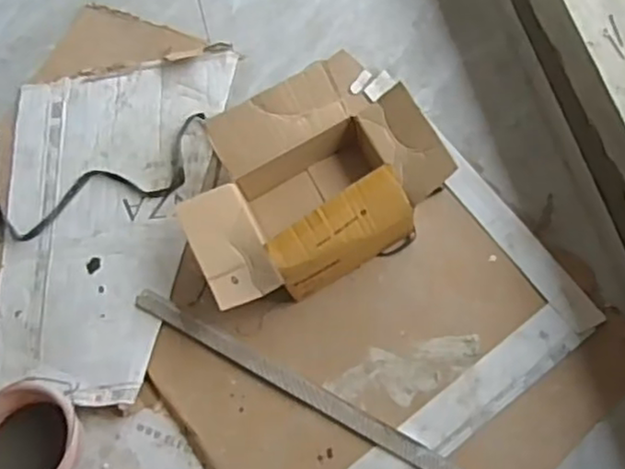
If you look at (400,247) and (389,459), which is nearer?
(389,459)

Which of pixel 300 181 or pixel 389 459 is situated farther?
pixel 300 181

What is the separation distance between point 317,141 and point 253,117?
7.74 inches

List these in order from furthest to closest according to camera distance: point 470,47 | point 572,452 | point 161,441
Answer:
point 470,47, point 161,441, point 572,452

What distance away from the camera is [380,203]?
1.34 metres

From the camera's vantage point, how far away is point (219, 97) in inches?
67.09

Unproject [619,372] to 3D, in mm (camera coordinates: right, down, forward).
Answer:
(642, 290, 1317)

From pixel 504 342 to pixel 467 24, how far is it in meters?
0.93

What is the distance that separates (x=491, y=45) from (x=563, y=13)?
433 millimetres

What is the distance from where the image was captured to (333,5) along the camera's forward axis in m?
1.75

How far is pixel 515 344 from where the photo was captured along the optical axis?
1381mm

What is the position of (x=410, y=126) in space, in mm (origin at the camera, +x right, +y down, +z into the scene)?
(212, -233, 1399)

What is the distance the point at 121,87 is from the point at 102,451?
0.87m

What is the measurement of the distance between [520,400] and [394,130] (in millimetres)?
630

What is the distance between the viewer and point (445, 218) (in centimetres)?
148.1

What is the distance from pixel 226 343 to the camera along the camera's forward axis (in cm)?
146.7

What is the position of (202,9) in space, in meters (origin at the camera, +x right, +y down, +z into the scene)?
(-0.289, -0.599, 1.784)

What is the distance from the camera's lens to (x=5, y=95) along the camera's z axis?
1.79m

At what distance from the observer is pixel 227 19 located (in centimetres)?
176.4

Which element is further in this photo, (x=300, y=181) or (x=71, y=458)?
(x=300, y=181)

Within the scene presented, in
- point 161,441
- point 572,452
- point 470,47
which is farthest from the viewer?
point 470,47

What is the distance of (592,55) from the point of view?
48.10 inches

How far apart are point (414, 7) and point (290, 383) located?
1036 mm
